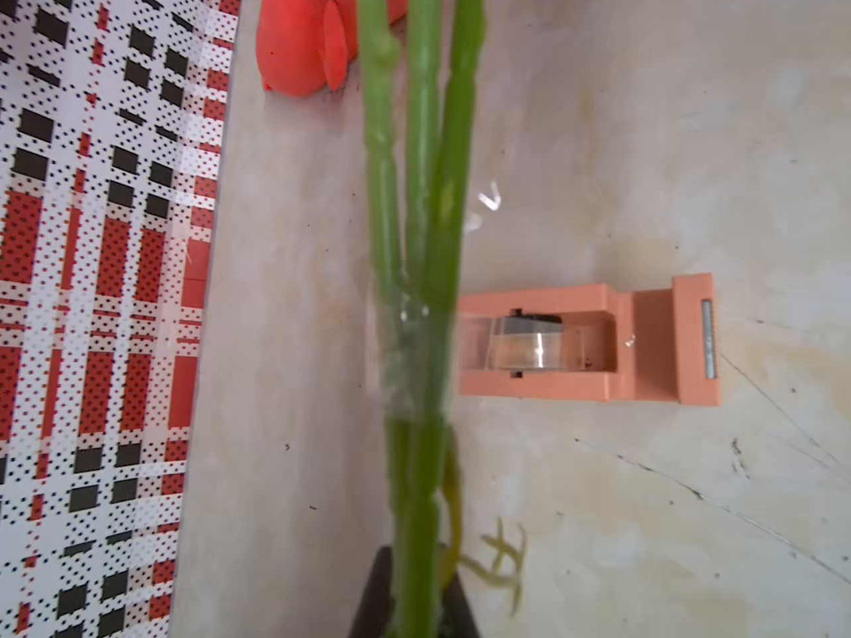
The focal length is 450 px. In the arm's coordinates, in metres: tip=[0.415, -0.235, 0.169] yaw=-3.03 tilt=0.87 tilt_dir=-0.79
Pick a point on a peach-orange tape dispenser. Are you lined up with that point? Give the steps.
Peach-orange tape dispenser: at (587, 342)
Where the gripper would land if lowered straight down: (600, 471)
Offset right in the picture ≈ 0.010 m (as if seen from straight overhead; perspective puts the point's pixel left of the landing spot)
Offset up in the picture ≈ 0.054 m
Picture right, in the arm's axes = (cos(yaw), sin(yaw)) = (cos(-3.03), sin(-3.03)) = (-0.994, -0.111)
Picture up, in the arm's axes = (-sin(yaw), cos(yaw)) = (0.111, -0.994)
Move = offset right × picture right + offset up × picture up = 0.010 × (-0.994, -0.111) + 0.054 × (0.111, -0.994) = (-0.004, -0.055) m
Target = tip + move = (0.415, -0.235) + (-0.004, -0.055) = (0.411, -0.290) m
Distance to move = √((-0.004)² + (-0.055)²) = 0.055 m
Lined up (within 0.02 m)? 0.055 ≥ 0.02, so no
